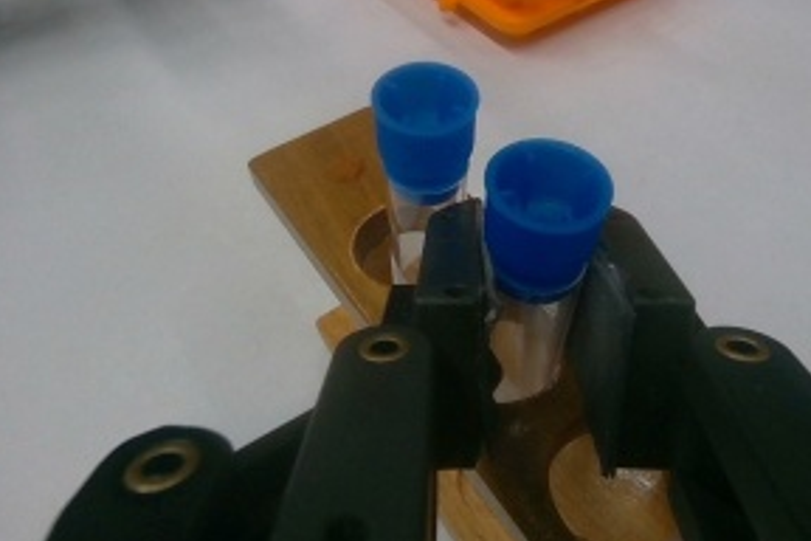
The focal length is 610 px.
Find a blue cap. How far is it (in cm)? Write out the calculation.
Pixel: (423, 94)
Edges: (425, 63), (425, 201)
Span in the image = 201 - 63 = 138 px
Actual span: about 1.8 cm
Distance from the camera = focal length * actual span / span in the image = 610 * 1.8 / 138 = 8.0 cm
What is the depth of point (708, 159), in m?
0.258
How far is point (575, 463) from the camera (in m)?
0.081
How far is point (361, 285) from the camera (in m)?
0.110
